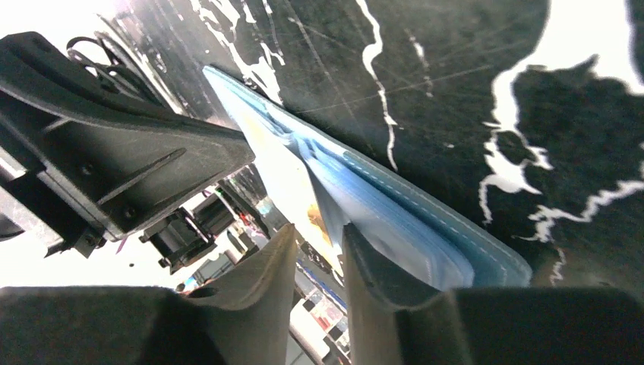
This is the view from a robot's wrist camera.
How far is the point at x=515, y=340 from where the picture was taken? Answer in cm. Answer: around 3.0 cm
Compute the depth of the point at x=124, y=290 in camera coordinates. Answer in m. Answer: around 0.033 m
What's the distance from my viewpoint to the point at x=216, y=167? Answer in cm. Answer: around 18.2 cm
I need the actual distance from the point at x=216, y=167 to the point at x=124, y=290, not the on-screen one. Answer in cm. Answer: around 15.5 cm
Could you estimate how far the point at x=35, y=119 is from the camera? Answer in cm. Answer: around 14.5 cm
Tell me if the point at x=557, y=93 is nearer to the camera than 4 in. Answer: yes
